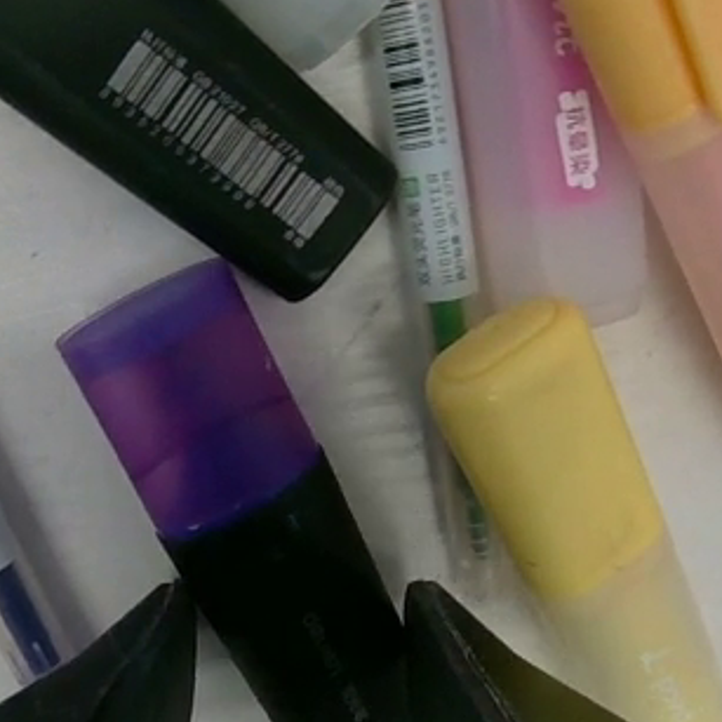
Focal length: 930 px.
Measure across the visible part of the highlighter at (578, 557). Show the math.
Real size ≈ 2.2 cm
Edges: (524, 579), (664, 524)
Size in the image = √((664 − 524)² + (579 − 524)²) = 150 px
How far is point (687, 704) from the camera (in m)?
0.154
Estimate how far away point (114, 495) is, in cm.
14.5
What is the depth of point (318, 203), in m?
0.124
